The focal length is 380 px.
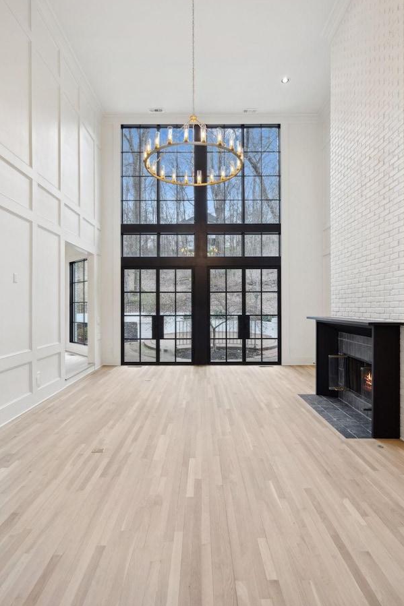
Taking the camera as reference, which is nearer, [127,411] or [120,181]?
[127,411]

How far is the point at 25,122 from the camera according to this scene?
476 centimetres

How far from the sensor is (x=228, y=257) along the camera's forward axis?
853cm

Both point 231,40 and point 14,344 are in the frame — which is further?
point 231,40

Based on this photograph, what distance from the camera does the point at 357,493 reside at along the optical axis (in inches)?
102

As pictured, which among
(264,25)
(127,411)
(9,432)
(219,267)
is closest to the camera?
(9,432)

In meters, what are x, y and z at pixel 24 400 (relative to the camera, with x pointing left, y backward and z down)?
(2.19, -4.68, 1.21)

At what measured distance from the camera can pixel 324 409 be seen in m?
4.78

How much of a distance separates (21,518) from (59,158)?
5.21m

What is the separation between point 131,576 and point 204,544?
1.39 feet

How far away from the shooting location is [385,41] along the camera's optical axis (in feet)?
13.4

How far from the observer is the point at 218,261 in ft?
28.0

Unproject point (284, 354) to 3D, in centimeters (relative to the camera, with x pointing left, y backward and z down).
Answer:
(-184, -844, 115)

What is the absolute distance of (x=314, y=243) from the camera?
337 inches

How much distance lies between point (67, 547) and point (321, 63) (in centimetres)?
786

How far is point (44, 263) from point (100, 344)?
3.45 metres

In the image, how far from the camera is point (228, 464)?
3.08m

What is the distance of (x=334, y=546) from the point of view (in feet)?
6.58

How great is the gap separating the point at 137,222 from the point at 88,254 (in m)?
1.41

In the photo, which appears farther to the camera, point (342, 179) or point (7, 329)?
point (342, 179)

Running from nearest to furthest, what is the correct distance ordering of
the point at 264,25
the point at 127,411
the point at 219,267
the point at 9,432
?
1. the point at 9,432
2. the point at 127,411
3. the point at 264,25
4. the point at 219,267

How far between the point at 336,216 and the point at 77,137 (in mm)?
4766

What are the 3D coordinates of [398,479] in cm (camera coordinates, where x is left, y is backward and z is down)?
(-148, -282, 132)
